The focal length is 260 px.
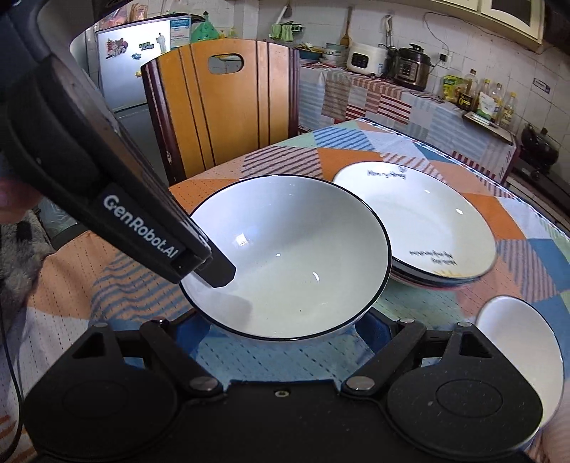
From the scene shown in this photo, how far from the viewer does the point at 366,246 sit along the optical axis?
0.14 metres

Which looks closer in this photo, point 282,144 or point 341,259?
point 341,259

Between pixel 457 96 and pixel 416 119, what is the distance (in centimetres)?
41.2

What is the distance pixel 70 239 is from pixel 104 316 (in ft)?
2.46

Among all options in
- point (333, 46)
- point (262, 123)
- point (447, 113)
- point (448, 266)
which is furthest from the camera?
point (333, 46)

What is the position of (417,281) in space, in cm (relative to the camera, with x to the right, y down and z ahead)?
(11.4, 2.9, 20.0)

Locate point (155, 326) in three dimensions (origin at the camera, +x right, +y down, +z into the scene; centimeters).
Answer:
(-4.3, 2.8, 8.2)

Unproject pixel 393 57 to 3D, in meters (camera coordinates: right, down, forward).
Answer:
(0.690, -1.165, 1.209)

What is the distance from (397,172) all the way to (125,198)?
34.7 cm

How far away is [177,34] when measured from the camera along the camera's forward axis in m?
0.85

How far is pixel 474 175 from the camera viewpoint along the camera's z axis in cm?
45.6

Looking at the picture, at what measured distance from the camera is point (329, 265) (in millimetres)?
151

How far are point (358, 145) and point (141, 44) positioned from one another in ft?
3.47

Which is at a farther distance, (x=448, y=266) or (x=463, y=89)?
(x=463, y=89)

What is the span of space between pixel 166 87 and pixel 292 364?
53.1 cm

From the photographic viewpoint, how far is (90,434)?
0.03 metres

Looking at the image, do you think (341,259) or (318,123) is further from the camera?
(318,123)

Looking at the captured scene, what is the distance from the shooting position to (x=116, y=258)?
0.823 feet

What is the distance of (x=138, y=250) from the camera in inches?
2.50

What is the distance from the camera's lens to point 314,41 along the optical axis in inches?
61.91

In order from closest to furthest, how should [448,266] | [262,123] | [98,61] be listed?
[448,266] → [262,123] → [98,61]

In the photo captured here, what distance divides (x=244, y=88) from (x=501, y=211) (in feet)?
2.04

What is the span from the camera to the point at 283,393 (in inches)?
2.19
